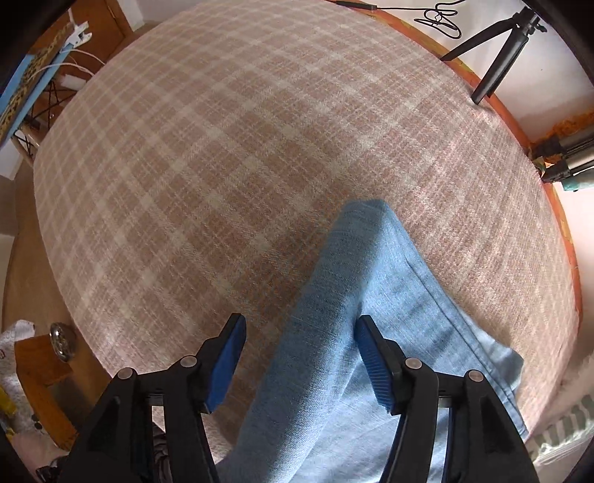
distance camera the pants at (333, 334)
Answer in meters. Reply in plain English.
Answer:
Measured from the camera, the pants at (333, 334) is 0.114 meters away.
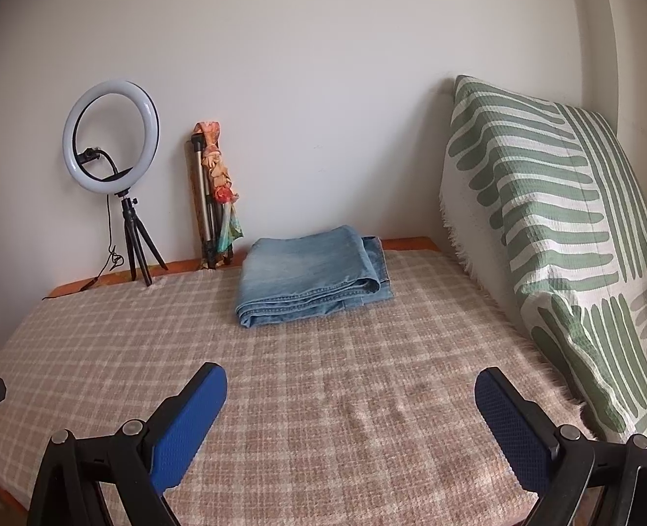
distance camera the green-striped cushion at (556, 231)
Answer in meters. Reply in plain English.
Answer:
Measured from the camera, the green-striped cushion at (556, 231) is 0.426 meters away.
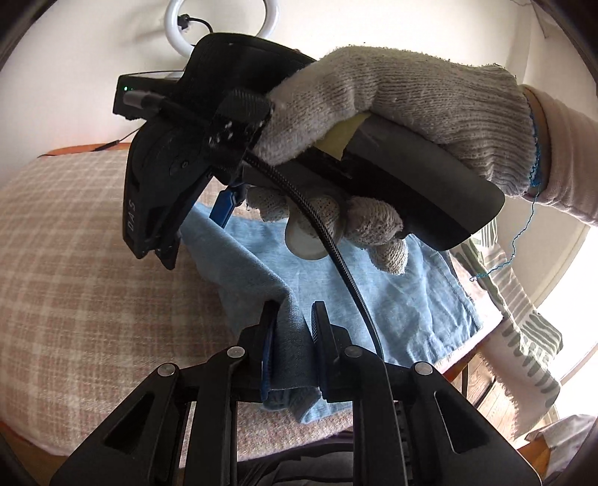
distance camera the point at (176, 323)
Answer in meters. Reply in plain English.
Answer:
Measured from the camera, the point at (176, 323) is 0.170 meters away.
